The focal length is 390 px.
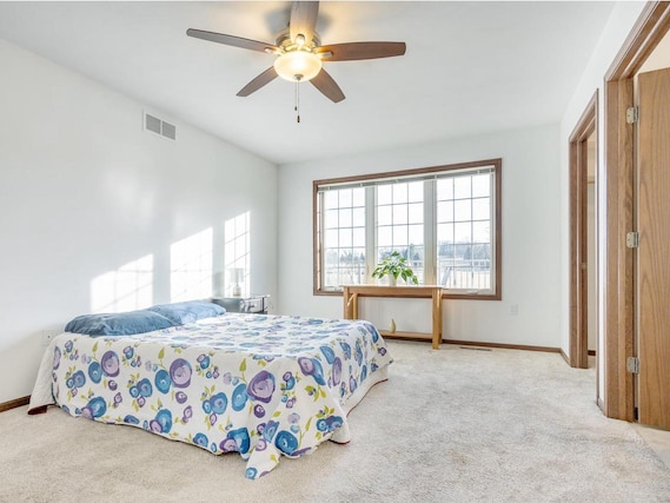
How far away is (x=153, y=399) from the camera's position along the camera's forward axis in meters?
2.27

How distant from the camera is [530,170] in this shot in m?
4.46

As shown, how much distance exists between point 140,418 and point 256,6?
8.21 ft

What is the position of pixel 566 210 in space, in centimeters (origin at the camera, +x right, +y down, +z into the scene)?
(230, -41, 393)

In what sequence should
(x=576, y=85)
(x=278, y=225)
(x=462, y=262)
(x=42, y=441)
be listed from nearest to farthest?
(x=42, y=441), (x=576, y=85), (x=462, y=262), (x=278, y=225)

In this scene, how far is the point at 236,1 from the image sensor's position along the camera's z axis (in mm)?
2252

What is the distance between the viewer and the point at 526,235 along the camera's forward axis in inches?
176

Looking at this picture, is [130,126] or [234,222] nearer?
[130,126]

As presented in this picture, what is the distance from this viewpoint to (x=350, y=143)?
4925 mm

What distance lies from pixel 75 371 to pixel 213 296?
197cm

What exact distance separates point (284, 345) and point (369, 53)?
1.82 m

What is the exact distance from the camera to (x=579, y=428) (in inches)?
91.2

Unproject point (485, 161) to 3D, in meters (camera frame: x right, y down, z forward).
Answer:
(1.78, -1.06, 4.67)

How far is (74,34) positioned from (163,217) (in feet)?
5.51

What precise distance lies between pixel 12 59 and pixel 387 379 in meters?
3.63

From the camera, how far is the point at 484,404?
2712mm

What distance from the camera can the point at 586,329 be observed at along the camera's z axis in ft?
12.0

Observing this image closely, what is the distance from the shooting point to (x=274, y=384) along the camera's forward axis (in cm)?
199

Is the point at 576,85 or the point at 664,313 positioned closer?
the point at 664,313

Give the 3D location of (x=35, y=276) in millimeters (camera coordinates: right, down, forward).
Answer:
(-2128, 175, 2768)

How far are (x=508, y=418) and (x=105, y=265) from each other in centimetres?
324

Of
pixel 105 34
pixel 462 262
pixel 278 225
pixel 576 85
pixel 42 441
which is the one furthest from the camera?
pixel 278 225

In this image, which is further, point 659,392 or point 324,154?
point 324,154
